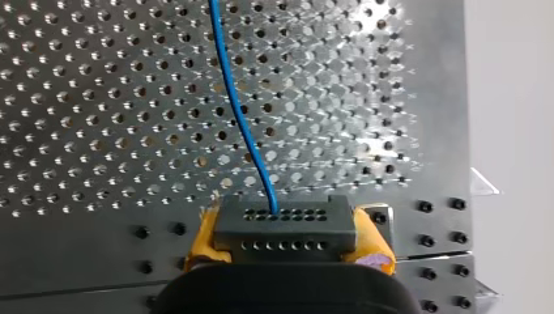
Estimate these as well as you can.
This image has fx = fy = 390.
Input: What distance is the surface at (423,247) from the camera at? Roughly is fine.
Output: Approx. 0.35 meters
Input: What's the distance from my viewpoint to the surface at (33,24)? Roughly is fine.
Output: Approx. 0.30 meters
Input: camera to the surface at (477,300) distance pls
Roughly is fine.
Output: Approx. 0.37 meters
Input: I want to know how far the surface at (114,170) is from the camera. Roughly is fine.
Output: Approx. 0.32 meters
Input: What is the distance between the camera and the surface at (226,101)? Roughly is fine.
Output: Approx. 0.32 meters
